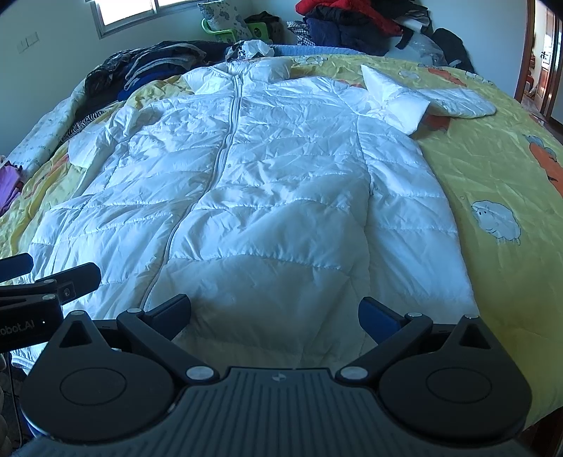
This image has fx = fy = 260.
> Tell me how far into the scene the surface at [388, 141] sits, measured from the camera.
I'd say 298 mm.
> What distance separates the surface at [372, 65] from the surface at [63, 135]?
Estimated: 1063 mm.
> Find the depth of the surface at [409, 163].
Estimated at 269 mm.
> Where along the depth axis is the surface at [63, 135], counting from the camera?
The surface at [63, 135] sits about 668 mm away.
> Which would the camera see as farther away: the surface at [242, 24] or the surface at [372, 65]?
The surface at [242, 24].
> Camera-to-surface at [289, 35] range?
Somewhere near 2018 mm.
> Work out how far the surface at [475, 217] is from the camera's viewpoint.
226 mm or so.
